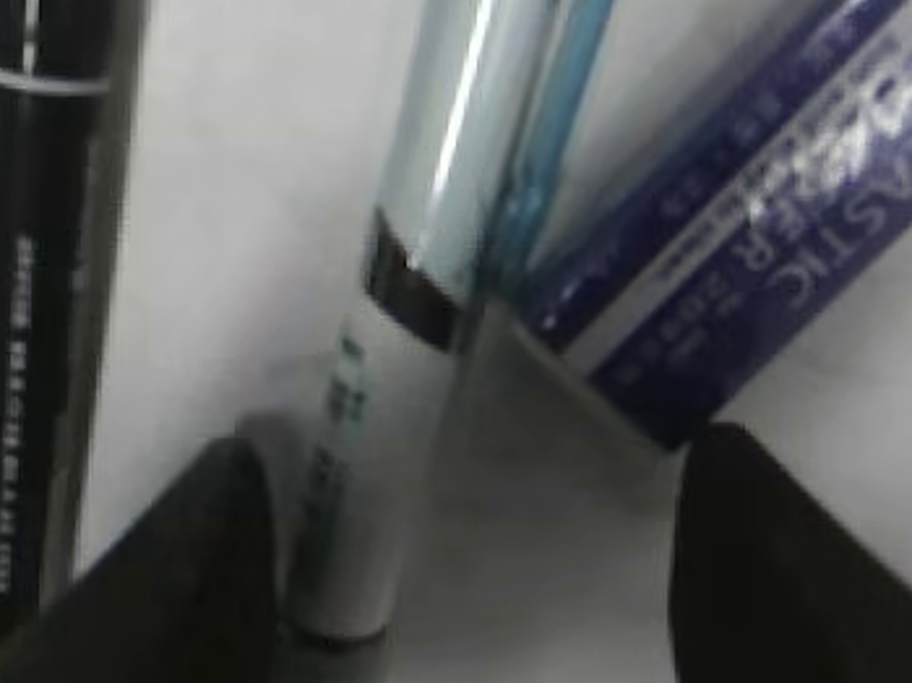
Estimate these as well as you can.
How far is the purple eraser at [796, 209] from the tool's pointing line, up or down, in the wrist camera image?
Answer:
0.035 m up
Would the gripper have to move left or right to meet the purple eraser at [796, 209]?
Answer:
Right
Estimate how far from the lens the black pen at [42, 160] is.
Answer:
0.102 m
